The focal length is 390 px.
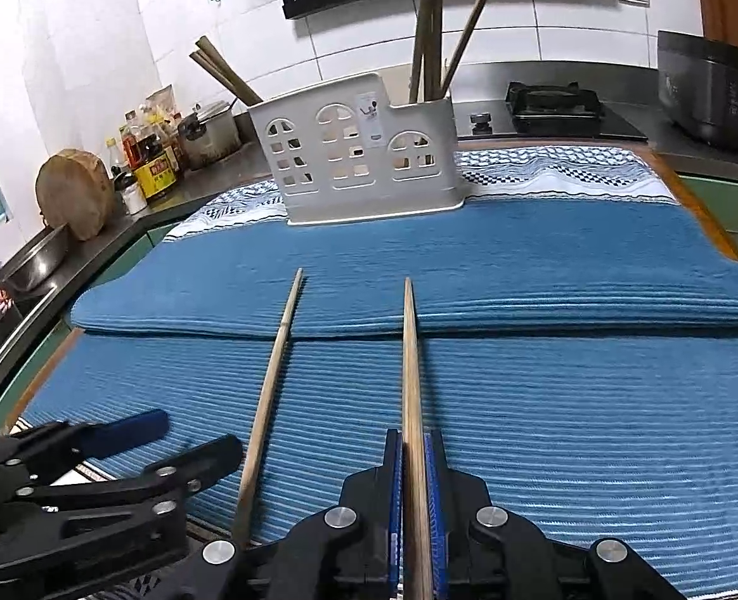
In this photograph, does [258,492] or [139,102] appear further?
[139,102]

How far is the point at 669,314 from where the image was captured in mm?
177

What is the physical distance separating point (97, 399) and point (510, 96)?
95.6cm

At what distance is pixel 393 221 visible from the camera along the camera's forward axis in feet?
1.193

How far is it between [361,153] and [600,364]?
10.57 inches

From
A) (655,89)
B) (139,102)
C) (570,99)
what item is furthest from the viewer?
(139,102)

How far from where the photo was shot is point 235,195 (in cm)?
62.0

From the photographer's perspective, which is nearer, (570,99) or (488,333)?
(488,333)

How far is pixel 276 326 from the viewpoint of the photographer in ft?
0.900

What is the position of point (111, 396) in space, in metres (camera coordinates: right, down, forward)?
(-0.228, 0.075, 0.280)

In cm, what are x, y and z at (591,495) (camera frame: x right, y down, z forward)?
(9.3, 8.1, 13.0)

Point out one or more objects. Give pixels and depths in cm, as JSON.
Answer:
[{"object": "rack", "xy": [362, 151], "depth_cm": 34.0}, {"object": "cloth", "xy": [600, 396], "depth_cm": 16.7}]

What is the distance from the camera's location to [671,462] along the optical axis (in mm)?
125

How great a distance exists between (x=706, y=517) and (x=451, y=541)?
0.134m

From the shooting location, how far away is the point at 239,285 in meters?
0.344

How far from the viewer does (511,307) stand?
0.216 meters

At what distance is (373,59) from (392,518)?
1211 millimetres

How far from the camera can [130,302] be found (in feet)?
1.265
